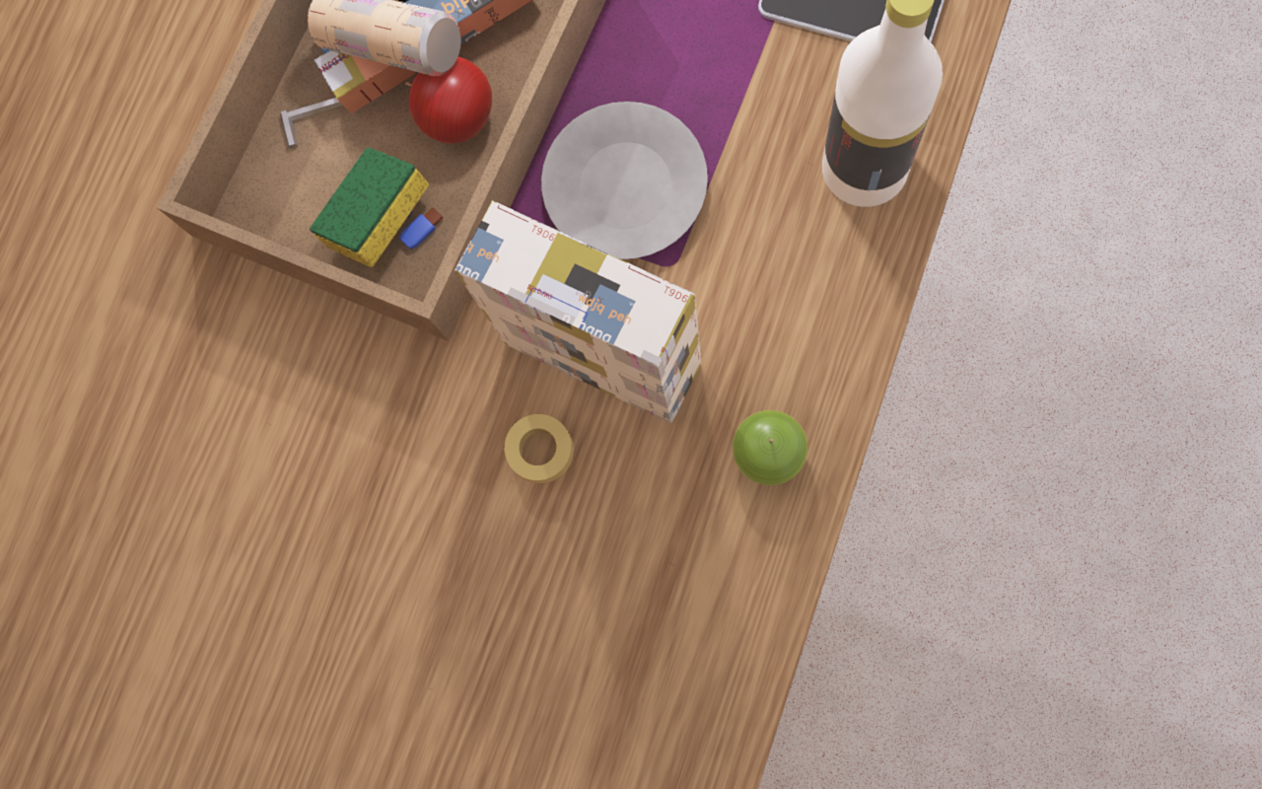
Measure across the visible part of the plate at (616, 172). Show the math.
Physical size ≈ 14.4 cm
Edge pixels: (552, 143), (698, 210)
Size in the image = √((698 - 552)² + (210 - 143)²) = 161 px
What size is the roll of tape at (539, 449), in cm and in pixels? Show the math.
Physical size ≈ 5.8 cm
Edge pixels: (539, 414), (539, 482)
Size in the image = 482 - 414 = 68 px
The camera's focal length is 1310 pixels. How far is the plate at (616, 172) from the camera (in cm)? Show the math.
Depth = focal length · physical size / size in the image = 1310 · 14.4 / 161 = 117.2 cm
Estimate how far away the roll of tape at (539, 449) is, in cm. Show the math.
Depth = focal length · physical size / size in the image = 1310 · 5.8 / 68 = 111.7 cm
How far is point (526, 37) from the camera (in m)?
1.20
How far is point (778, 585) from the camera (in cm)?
108.7
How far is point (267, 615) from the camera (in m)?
1.11
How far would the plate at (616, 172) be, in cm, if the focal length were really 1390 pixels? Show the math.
Depth = focal length · physical size / size in the image = 1390 · 14.4 / 161 = 124.3 cm
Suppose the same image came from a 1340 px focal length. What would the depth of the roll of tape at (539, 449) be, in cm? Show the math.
Depth = focal length · physical size / size in the image = 1340 · 5.8 / 68 = 114.3 cm
